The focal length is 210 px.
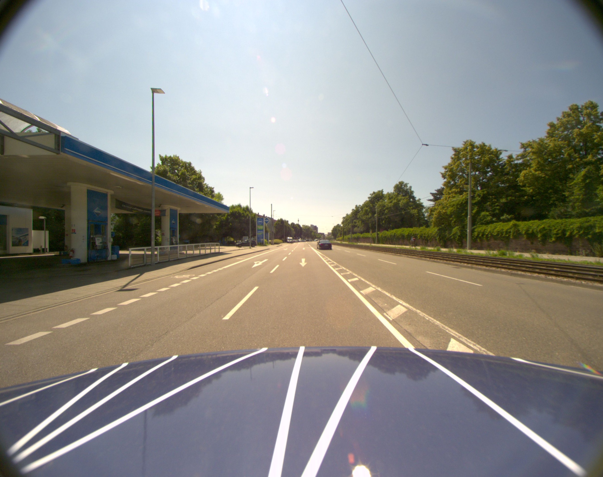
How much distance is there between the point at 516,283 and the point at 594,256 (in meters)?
14.8

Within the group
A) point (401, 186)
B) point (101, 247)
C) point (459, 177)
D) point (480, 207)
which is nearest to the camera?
point (101, 247)

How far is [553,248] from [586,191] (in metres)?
5.09

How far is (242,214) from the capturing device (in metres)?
55.9

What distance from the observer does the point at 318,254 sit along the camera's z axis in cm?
2145

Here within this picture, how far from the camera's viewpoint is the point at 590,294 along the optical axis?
641cm

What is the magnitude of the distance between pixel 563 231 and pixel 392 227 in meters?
40.3

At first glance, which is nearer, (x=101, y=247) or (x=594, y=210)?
(x=101, y=247)

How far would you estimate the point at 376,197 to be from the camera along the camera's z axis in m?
67.9

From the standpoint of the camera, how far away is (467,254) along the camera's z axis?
20141 mm

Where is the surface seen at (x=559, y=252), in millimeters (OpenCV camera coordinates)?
(21088, 933, 17375)

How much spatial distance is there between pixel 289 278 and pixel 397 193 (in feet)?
184

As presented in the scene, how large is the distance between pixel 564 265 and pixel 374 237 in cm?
4736

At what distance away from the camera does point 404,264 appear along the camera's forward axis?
44.8 feet

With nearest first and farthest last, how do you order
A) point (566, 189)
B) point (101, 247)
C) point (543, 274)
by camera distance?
point (543, 274), point (101, 247), point (566, 189)

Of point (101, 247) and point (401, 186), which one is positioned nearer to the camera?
point (101, 247)

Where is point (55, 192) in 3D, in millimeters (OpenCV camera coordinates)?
(-16253, -3163, 13902)

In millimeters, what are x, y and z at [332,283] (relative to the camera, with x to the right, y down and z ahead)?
(1106, 1593, 7985)

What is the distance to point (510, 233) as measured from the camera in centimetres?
2119

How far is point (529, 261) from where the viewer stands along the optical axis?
47.7ft

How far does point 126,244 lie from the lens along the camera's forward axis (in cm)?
3922

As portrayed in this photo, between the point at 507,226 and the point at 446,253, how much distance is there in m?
6.25

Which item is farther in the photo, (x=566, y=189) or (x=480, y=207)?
(x=480, y=207)
